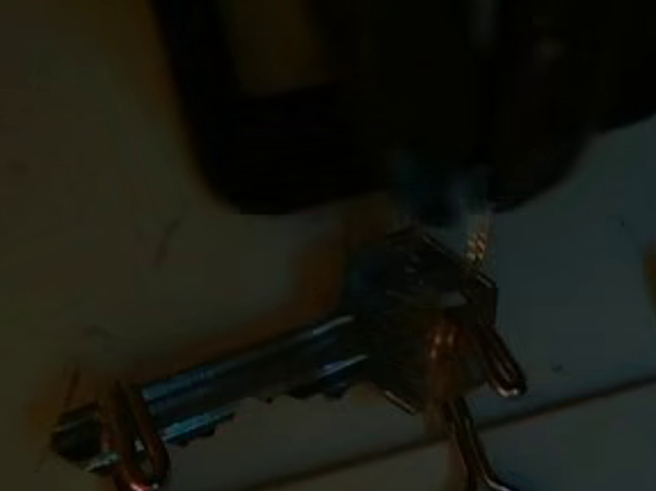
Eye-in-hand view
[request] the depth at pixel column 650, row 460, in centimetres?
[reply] 12.5 cm.
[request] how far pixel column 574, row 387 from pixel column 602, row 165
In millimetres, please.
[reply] Just about 34 mm.
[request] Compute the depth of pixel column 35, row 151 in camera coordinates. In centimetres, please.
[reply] Looks like 11.0 cm.
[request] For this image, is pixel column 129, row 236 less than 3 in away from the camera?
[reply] no
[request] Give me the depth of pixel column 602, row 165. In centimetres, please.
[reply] Its depth is about 13.6 cm.
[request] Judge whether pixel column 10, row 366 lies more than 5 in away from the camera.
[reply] no
